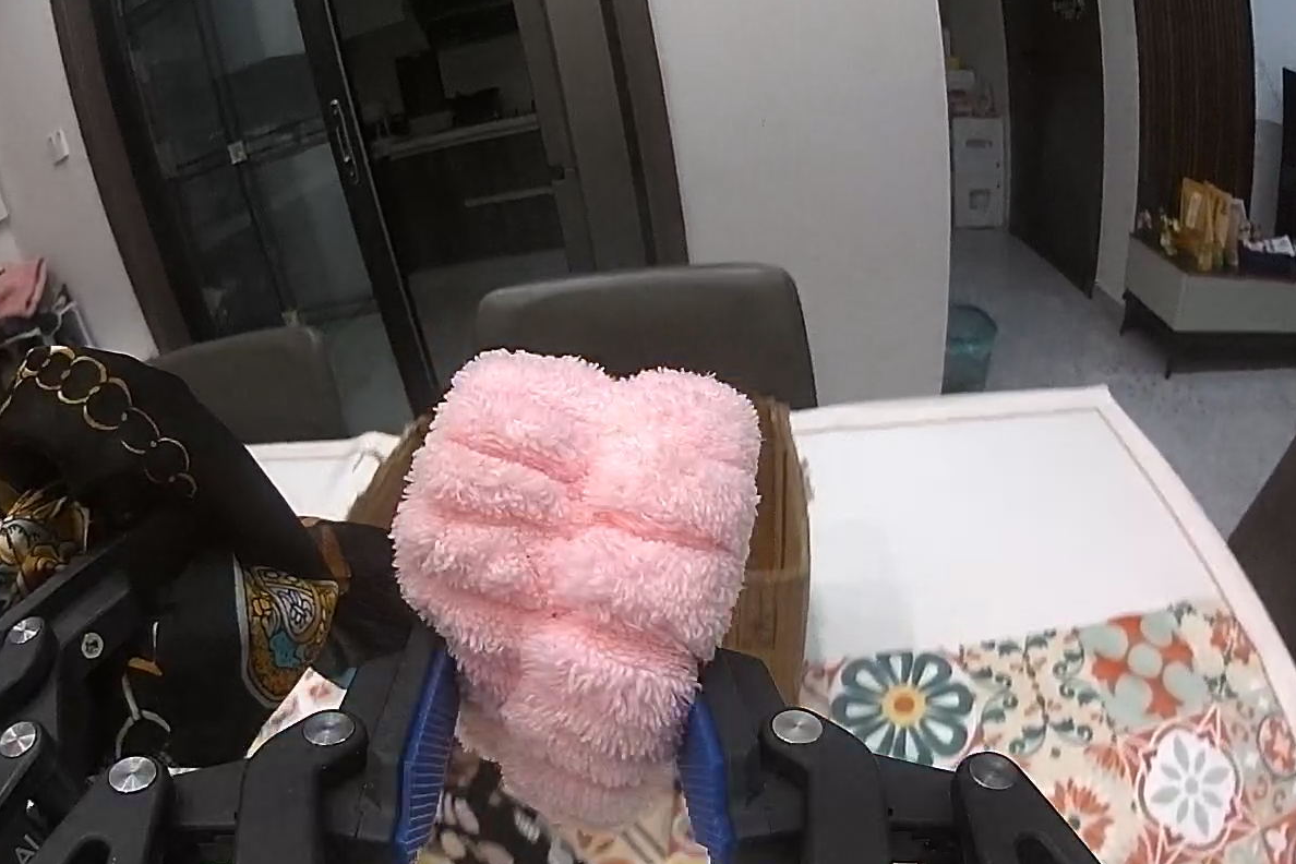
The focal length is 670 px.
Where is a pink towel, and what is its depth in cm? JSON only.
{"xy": [583, 547], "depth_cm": 9.1}
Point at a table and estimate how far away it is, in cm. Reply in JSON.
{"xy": [986, 481], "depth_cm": 47.8}
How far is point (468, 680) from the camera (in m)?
0.097
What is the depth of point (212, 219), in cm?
167.8
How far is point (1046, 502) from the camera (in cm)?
43.9
